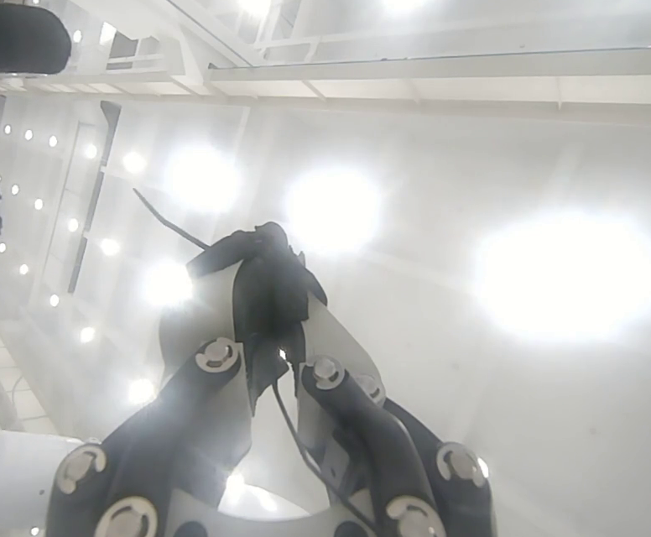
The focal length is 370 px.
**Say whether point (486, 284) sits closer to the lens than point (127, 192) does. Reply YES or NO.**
YES

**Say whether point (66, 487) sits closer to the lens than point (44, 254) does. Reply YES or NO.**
YES

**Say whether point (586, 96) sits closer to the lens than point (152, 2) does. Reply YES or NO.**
YES

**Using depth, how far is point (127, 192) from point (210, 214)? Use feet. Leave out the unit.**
5.7

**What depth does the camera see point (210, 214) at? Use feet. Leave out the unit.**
19.2

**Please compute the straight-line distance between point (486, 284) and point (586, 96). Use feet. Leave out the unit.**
6.9

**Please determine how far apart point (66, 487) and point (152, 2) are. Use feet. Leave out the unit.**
20.9

